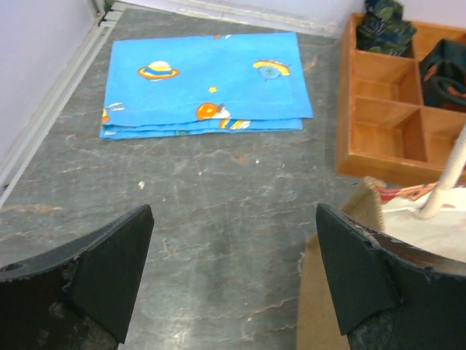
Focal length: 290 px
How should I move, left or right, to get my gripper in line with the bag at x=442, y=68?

Pretty sure it's right.

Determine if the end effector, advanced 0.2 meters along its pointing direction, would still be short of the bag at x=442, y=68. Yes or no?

yes

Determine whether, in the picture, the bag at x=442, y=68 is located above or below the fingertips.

The bag at x=442, y=68 appears above the fingertips in the picture.

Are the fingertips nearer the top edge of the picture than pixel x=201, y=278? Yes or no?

Yes.

